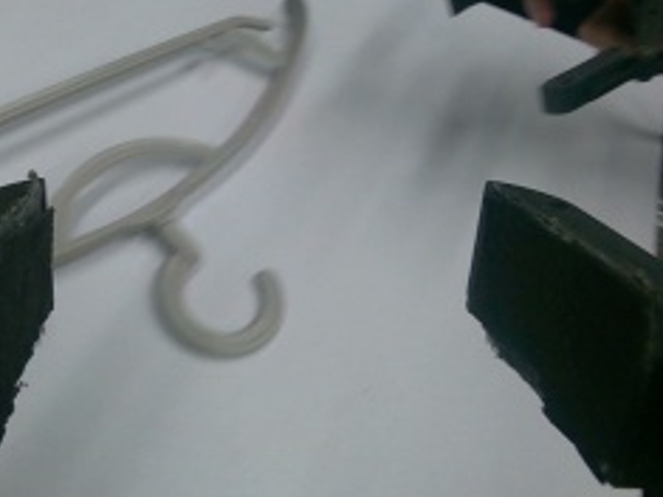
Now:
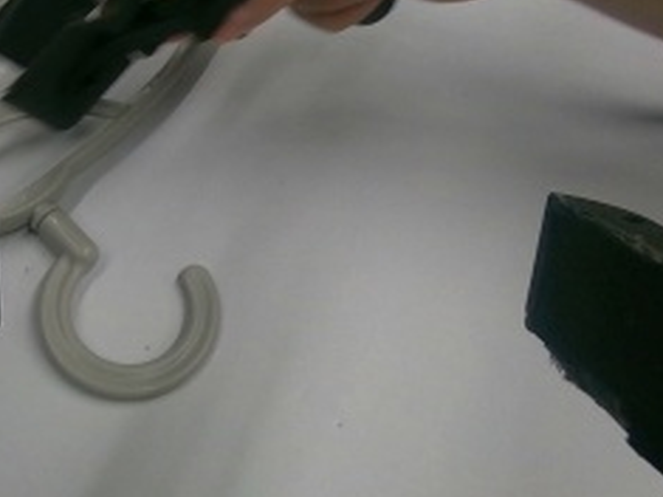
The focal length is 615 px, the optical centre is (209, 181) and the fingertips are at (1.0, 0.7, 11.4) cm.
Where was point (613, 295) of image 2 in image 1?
[534, 279]
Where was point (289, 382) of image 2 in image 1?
[332, 357]
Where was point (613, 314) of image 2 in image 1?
[534, 290]
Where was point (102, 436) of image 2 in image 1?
[200, 381]
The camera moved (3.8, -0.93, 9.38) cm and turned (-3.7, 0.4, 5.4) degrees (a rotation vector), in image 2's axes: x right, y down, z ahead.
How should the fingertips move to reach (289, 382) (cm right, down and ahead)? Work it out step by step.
In image 1: (332, 357)
Lens distortion: small
Corrected for the turn = (332, 357) rotated by (3.7, -0.4, -5.4) degrees = (340, 303)
Disparity in y = 303 − 382 = -79 px
Pixels from centre = 303 − 181 = 122 px
Depth = (focal length × move down − pixels from centre × move ahead) ÷ disparity = (615 × (-0.93) − 122 × 9.38) ÷ (-79) = (-571.95 − 1144.36) ÷ (-79) = -1716.31 ÷ (-79) = 21.7 cm
Right of the camera = (x − centre x) × depth ÷ focal length = (289 − 209) × 21.7 ÷ 615 = 2.8 cm
Down from the camera = (y − centre y) × depth ÷ focal length = (382 − 181) × 21.7 ÷ 615 = 7.1 cm
Offset = (right, down, depth) − fingertips = (2.8, 7.1, 21.7) − (1.0, 0.7, 11.4) = (1.8, 6.4, 10.3) cm
Between the fingers? no
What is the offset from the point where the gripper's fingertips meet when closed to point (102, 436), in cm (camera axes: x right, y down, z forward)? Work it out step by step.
In image 1: (200, 381)
Lens distortion: small
Corrected for the turn = (200, 381) rotated by (3.7, -0.4, -5.4) degrees = (213, 338)
Disparity in x = 213 − 102 = 111 px
Pixels from centre = 213 − 209 = 4 px
Depth = (focal length × move right − pixels from centre × move ahead) ÷ disparity = (615 × 3.8 − 4 × 9.38) ÷ 111 = (2337 − 37.52) ÷ 111 = 2299.48 ÷ 111 = 20.7 cm
Right of the camera = (x − centre x) × depth ÷ focal length = (102 − 209) × 20.7 ÷ 615 = -3.6 cm
Down from the camera = (y − centre y) × depth ÷ focal length = (436 − 181) × 20.7 ÷ 615 = 8.6 cm
Offset = (right, down, depth) − fingertips = (-3.6, 8.6, 20.7) − (1.0, 0.7, 11.4) = (-4.6, 7.9, 9.3) cm
Between the fingers? no
